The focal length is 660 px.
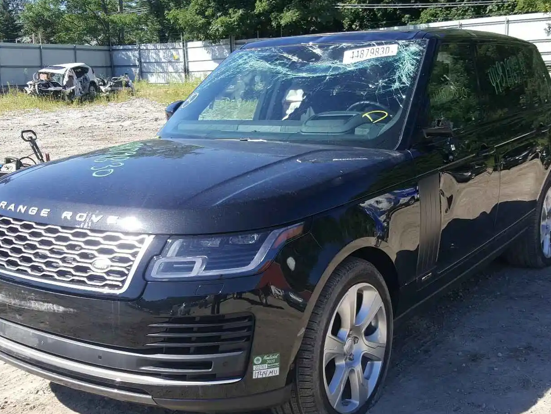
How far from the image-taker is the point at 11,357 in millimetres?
2956

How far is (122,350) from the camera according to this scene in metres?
2.62

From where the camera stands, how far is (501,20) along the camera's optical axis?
26813 millimetres

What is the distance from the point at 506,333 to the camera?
431 centimetres

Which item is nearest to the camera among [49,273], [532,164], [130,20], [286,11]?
[49,273]

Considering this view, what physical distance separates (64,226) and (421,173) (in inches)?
73.4

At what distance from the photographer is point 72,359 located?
2739mm

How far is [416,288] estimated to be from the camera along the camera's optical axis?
3.61 metres

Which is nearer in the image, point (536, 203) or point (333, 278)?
point (333, 278)

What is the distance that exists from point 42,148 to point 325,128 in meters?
12.5

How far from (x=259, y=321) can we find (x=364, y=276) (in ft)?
2.24

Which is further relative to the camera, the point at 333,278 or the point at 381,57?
the point at 381,57

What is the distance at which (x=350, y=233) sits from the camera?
9.64 ft

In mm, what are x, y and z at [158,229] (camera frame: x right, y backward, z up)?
(-459, -2591, -87)

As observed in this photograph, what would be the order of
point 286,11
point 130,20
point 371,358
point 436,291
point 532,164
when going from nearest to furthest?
point 371,358 < point 436,291 < point 532,164 < point 286,11 < point 130,20

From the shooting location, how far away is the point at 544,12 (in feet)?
82.8

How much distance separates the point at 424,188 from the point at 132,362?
1825mm

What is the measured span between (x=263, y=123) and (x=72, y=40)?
191ft

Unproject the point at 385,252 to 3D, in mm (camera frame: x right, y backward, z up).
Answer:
(547, -3234, -226)

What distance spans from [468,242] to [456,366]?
78 centimetres

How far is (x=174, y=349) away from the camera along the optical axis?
8.48ft

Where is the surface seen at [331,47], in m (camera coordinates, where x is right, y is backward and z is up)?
(0.36, -4.24, 1.02)
